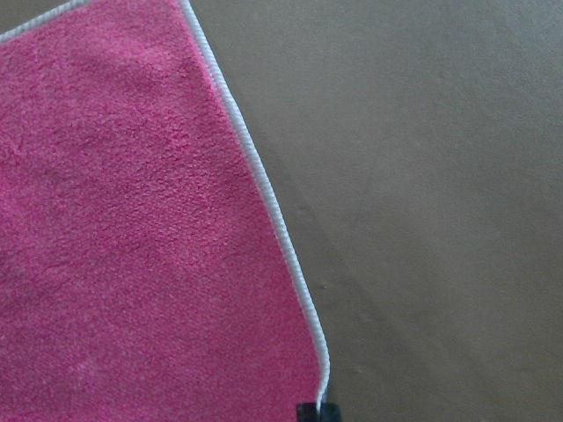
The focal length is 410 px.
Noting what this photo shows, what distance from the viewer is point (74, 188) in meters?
0.20

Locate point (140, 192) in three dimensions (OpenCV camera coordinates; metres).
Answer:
(-0.070, -0.009, 0.200)

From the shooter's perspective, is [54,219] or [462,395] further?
[54,219]

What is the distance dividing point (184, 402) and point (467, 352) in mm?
131

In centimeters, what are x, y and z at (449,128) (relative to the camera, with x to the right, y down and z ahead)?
(7.9, -3.8, 19.1)

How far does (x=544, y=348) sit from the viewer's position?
0.18 metres

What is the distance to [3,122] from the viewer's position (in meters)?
0.21

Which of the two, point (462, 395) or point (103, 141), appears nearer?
point (462, 395)

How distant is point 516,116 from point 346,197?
8.7cm

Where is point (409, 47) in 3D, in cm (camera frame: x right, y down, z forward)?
(6.1, -7.8, 19.6)

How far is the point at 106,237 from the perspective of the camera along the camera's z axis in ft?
0.65

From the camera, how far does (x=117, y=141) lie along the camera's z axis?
0.20 m

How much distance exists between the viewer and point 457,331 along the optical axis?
18.3cm

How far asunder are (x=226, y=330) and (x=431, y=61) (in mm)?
161

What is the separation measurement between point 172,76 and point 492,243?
172 millimetres

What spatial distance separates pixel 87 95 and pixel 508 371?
239mm

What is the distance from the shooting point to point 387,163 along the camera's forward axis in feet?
0.63

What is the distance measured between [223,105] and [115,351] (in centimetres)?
12.9

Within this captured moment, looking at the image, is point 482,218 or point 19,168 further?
point 19,168

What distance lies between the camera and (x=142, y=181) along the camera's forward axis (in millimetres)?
200

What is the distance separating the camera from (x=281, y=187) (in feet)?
0.64
